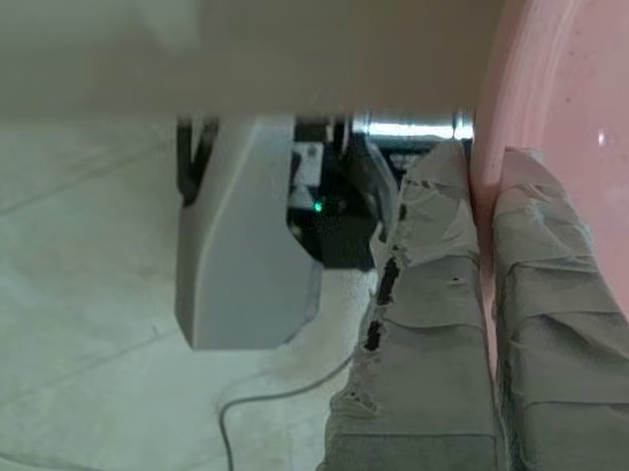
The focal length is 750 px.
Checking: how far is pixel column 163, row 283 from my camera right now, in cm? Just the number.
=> 127.2
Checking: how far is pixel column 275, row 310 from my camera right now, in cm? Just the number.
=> 105.0
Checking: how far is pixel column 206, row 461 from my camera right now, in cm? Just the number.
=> 150.8
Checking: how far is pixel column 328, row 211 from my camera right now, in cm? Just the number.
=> 101.9
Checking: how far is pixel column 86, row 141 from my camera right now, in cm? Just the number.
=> 111.8
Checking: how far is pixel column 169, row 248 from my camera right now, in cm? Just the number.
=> 123.6
